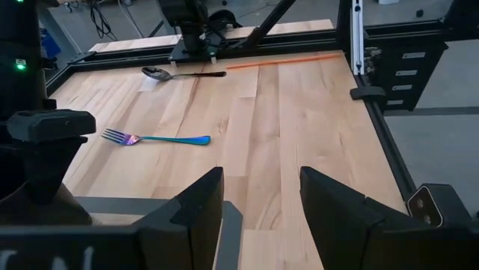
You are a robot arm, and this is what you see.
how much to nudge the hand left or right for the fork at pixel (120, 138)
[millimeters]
left by 234
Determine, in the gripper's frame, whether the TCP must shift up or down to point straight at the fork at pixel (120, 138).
down
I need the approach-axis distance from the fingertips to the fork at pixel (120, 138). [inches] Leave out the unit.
12.6
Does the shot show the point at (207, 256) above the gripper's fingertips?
no
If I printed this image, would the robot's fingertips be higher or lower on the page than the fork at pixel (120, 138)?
lower
